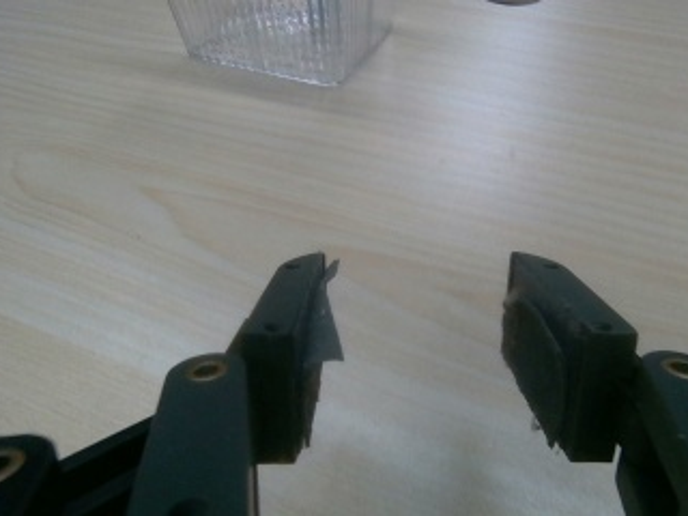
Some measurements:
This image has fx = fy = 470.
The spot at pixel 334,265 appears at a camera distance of 0.176 metres.
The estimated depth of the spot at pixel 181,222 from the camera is 0.198 metres.
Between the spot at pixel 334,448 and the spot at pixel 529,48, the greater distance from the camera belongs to the spot at pixel 529,48.
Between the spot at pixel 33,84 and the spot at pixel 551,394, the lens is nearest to the spot at pixel 551,394.
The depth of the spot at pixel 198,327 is 0.165 metres.
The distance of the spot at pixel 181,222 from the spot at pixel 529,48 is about 0.219 metres.
